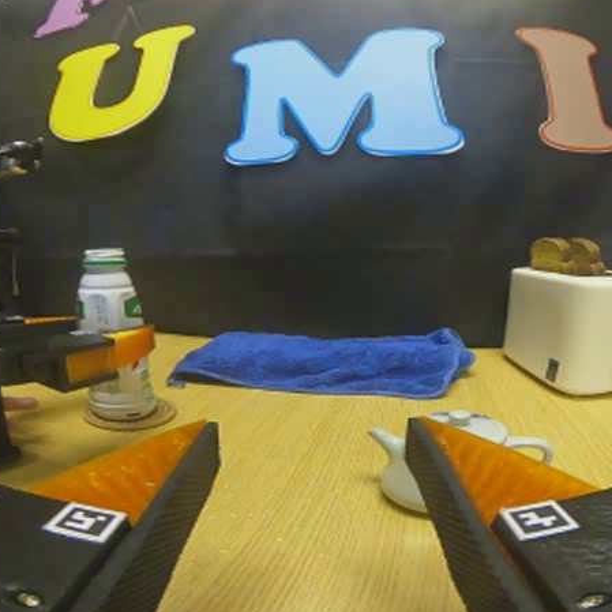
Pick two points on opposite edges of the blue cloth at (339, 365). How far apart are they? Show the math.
Real span ≈ 35.2 cm
Edges: (174, 368), (471, 363)
Apparent span = √((471 - 174)² + (368 - 363)²) = 297 px
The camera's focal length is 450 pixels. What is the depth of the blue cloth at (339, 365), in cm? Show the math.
Distance = focal length · real span / apparent span = 450 · 35.2 / 297 = 53.3 cm
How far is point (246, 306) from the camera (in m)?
0.71
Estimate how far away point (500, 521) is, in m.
0.07
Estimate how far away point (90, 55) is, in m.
0.73
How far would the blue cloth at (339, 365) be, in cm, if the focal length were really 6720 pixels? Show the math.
Distance = focal length · real span / apparent span = 6720 · 35.2 / 297 = 796.4 cm
